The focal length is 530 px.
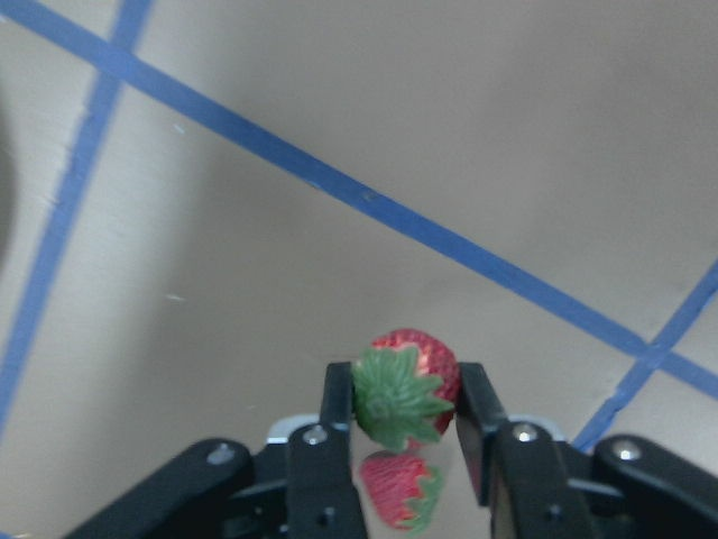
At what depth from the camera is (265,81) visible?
0.186 metres

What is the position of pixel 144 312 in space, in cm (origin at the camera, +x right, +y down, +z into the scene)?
(-9.2, 1.8, 21.5)

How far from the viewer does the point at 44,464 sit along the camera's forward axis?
0.240m

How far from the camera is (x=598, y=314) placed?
21.5cm

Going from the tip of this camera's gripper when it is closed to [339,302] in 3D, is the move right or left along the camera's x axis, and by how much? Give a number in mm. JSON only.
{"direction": "left", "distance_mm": 23}

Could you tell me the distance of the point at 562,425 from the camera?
0.232 metres

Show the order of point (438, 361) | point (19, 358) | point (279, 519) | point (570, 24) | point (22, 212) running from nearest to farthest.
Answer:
point (279, 519), point (438, 361), point (570, 24), point (22, 212), point (19, 358)

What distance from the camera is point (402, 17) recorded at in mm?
179

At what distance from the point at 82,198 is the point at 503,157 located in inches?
6.29

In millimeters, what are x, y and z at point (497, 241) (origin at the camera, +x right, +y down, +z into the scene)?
(51, -10, 205)

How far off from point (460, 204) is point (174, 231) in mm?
111

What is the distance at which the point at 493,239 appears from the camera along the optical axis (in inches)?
8.06

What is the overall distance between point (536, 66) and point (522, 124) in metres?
0.020

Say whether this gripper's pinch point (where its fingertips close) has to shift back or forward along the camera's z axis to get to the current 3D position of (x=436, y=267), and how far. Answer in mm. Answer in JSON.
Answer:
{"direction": "forward", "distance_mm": 49}

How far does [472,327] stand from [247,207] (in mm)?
103

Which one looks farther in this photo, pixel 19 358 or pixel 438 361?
pixel 19 358

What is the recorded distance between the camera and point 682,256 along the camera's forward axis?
0.208 metres

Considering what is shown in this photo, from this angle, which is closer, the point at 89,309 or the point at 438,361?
the point at 438,361

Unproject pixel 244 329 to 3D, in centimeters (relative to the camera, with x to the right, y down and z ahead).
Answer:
(-5.1, 2.5, 21.7)

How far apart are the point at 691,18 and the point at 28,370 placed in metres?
0.291

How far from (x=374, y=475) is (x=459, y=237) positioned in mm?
107

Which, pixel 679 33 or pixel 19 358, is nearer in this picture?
pixel 679 33

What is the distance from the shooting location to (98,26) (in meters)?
0.180

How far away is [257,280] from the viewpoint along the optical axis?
0.210 metres

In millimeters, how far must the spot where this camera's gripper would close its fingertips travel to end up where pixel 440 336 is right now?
63

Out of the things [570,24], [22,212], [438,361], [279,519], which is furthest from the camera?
[22,212]

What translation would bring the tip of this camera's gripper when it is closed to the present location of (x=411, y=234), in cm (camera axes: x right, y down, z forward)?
(0.5, -5.2, 4.5)
